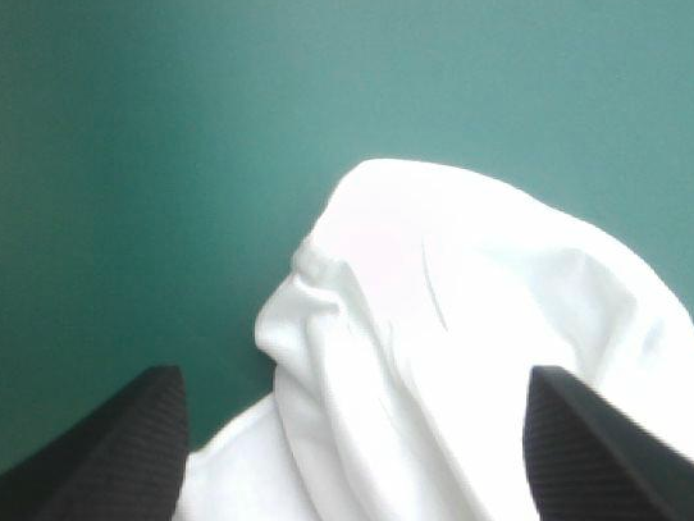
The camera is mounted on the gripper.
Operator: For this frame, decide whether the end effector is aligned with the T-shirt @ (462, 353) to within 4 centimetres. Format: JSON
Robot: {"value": false}
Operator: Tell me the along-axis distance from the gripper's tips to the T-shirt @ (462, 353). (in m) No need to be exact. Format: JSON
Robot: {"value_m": 0.08}
